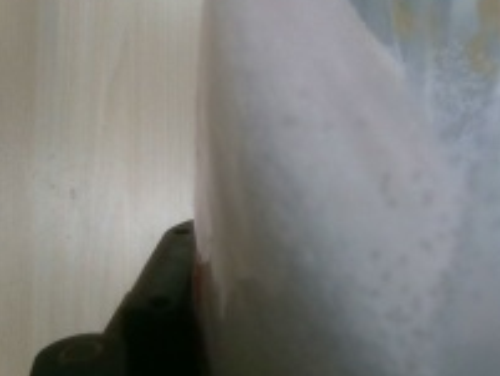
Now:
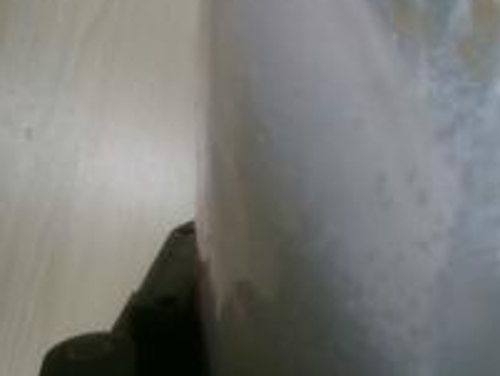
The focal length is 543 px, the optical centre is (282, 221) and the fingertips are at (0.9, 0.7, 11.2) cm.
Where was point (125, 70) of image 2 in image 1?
[152, 118]
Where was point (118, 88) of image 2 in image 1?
[148, 136]
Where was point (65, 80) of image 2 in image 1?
[98, 137]
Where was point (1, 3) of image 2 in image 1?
[26, 74]
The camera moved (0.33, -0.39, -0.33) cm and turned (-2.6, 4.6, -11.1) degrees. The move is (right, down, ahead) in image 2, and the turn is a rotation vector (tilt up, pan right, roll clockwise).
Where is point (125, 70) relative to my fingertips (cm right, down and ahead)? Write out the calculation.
In image 1: (152, 118)
Lens distortion: small
With the camera's turn undone = (152, 118) rotated by (2.6, -4.6, 11.1) degrees = (129, 62)
Disparity in y = 62 - 70 = -8 px, too small to triangulate
Estimated depth ≈ 30.0 cm
Right of the camera = (x - centre x) × depth / focal length = (125 - 282) × 30.0 / 543 = -8.7 cm
Down from the camera = (y - centre y) × depth / focal length = (70 - 221) × 30.0 / 543 = -8.3 cm
From the fingertips = (right, down, depth) - fingertips = (-8.7, -8.3, 30.0) - (0.9, 0.7, 11.2) = (-9.6, -9.0, 18.8) cm
If I closed now, would that point be between the fingertips? no
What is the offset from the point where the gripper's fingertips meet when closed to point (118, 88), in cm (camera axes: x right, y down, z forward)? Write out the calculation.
In image 1: (148, 136)
Lens distortion: small
With the camera's turn undone = (148, 136) rotated by (2.6, -4.6, 11.1) degrees = (122, 79)
Disparity in y = 79 - 88 = -9 px, too small to triangulate
Estimated depth ≈ 29.4 cm
Right of the camera = (x - centre x) × depth / focal length = (118 - 282) × 29.4 / 543 = -8.9 cm
Down from the camera = (y - centre y) × depth / focal length = (88 - 221) × 29.4 / 543 = -7.2 cm
From the fingertips = (right, down, depth) - fingertips = (-8.9, -7.2, 29.4) - (0.9, 0.7, 11.2) = (-9.8, -7.9, 18.2) cm
If I closed now, would that point be between the fingertips? no
